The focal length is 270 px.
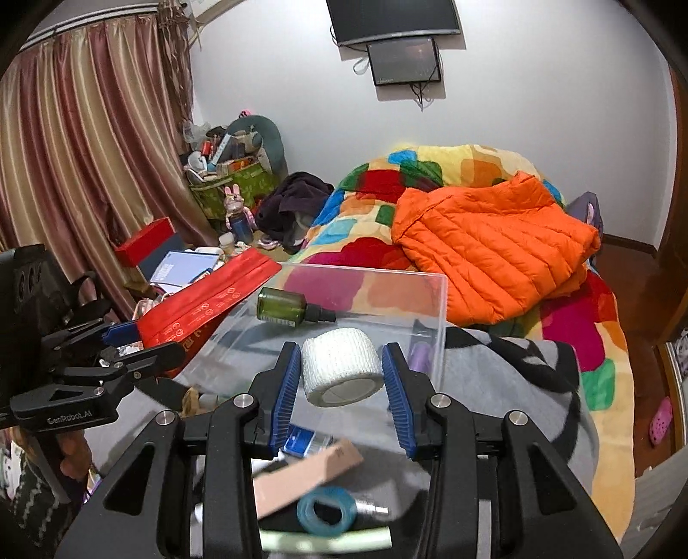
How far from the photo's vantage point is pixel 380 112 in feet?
4.54

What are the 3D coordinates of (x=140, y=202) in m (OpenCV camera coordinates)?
(-1.326, -0.558, 1.355)

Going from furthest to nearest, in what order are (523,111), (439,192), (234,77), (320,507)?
(234,77) > (523,111) > (439,192) > (320,507)

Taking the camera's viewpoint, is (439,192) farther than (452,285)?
Yes

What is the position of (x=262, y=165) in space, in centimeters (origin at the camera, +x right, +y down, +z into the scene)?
(-53.3, -84.4, 168.0)

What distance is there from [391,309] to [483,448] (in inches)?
9.21

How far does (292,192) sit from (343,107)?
92.4 cm

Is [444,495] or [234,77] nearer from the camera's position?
[444,495]

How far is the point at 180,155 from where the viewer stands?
1645 mm

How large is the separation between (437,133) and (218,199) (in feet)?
5.06

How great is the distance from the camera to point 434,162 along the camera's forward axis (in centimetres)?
75.6

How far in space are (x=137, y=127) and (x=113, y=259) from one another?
91.2cm

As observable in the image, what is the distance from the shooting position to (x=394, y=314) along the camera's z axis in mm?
296

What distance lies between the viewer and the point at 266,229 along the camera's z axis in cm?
105.8

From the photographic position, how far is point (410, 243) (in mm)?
525

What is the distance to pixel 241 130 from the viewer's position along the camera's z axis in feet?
5.30

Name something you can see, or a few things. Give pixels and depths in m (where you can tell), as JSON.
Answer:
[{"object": "tan box", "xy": [308, 475], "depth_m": 0.157}, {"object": "blue tape ring", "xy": [326, 509]}, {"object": "grey blanket", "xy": [494, 387], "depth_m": 0.204}, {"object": "green bottle", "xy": [285, 306], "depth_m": 0.302}, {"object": "red box", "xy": [206, 301], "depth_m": 0.173}, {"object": "orange jacket", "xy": [494, 254], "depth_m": 0.421}]

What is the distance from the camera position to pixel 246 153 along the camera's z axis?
167.3 cm
